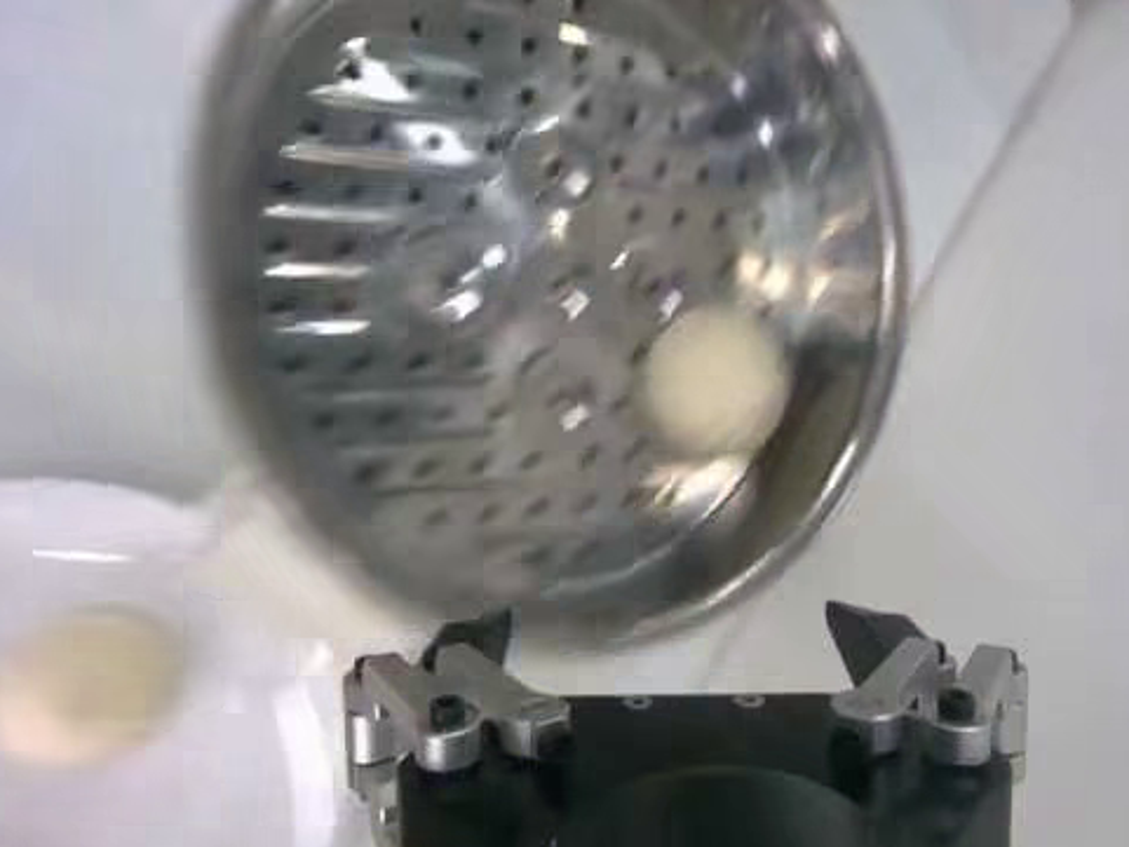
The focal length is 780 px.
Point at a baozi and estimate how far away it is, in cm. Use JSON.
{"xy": [714, 378], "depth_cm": 35.4}
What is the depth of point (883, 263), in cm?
35.7
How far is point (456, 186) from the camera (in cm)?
32.6
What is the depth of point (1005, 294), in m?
0.604
